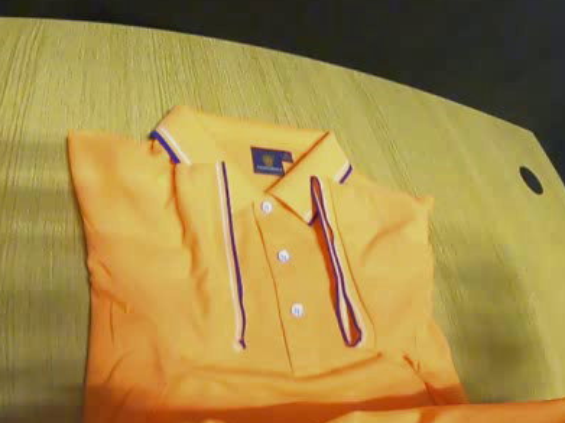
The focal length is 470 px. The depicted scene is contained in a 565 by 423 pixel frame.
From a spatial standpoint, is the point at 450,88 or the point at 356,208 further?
the point at 450,88

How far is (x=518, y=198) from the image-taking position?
2.043ft

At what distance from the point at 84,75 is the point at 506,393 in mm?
542

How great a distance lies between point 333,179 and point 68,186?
0.772ft

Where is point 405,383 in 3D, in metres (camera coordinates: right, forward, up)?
(0.102, 0.336, -0.152)

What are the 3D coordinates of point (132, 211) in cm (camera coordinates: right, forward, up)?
(-11.0, 32.7, 0.2)

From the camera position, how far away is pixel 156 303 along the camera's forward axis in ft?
0.964

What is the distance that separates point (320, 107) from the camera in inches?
20.15

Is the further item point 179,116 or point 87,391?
point 179,116

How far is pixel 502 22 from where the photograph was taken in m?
0.483

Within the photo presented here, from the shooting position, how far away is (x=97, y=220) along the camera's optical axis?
0.311 metres

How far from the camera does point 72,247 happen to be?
11.79 inches

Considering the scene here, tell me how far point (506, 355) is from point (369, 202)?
0.234m

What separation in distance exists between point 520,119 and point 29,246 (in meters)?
0.779

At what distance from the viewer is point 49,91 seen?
1.207 ft

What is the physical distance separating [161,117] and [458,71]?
427 millimetres

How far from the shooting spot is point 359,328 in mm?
347

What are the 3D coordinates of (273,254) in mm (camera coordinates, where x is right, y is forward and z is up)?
(-7, 359, -38)

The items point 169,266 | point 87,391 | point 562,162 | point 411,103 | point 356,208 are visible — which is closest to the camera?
point 87,391

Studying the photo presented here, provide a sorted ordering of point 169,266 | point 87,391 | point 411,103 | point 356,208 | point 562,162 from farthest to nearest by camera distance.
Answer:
point 562,162, point 411,103, point 356,208, point 169,266, point 87,391

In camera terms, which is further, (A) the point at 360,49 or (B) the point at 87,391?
(A) the point at 360,49

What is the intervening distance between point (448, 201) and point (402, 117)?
5.55 inches

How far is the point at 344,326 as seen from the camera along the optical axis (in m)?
0.345
